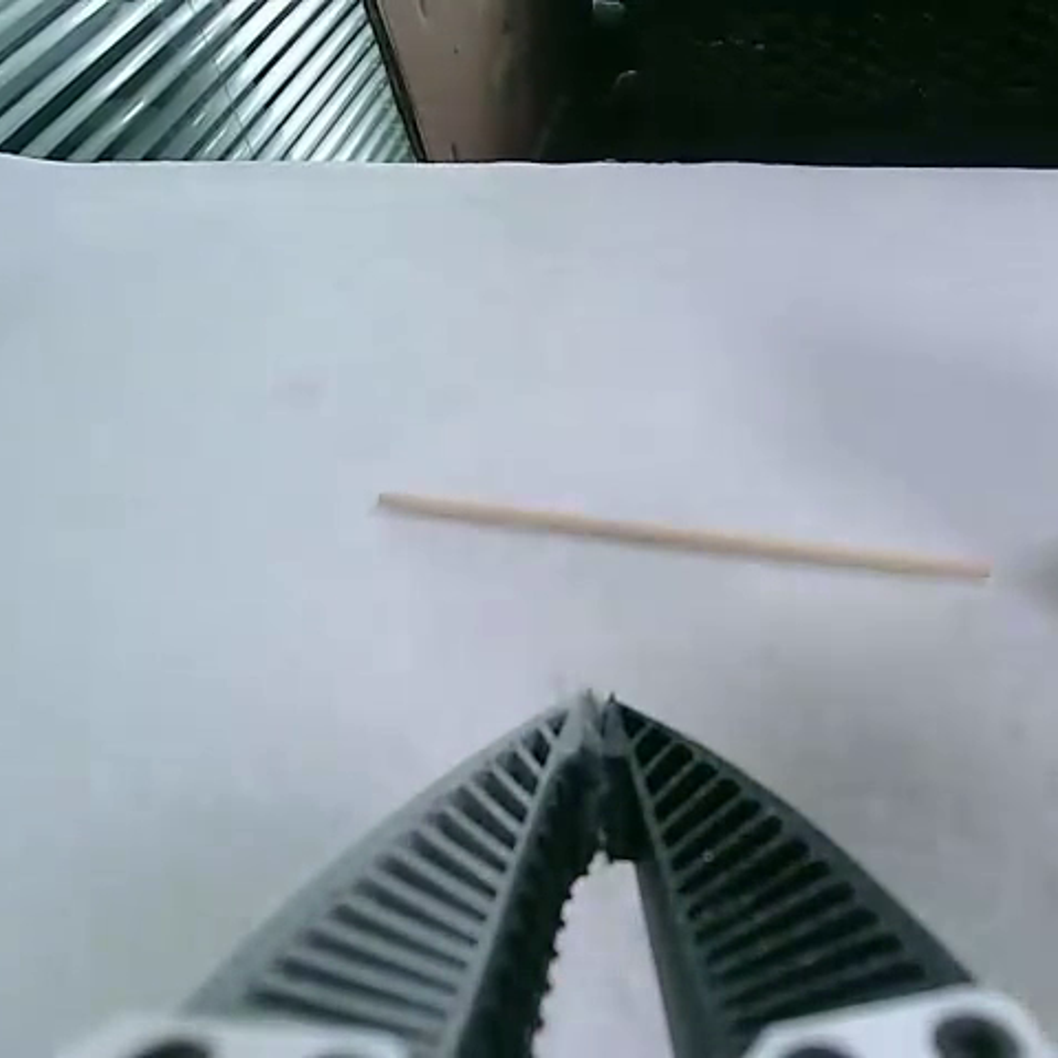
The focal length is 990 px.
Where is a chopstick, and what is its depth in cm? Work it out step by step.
Pixel: (677, 536)
Edges: (377, 501), (988, 574)
Size in pixels = sqrt((988 - 377)^2 + (574 - 501)^2) = 615 px
Actual size ≈ 19.1 cm
Distance = focal length * actual size / size in pixels = 990 * 19.1 / 615 = 30.7 cm
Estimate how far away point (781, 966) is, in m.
0.087
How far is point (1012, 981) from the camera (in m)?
0.212
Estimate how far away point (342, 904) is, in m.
0.091
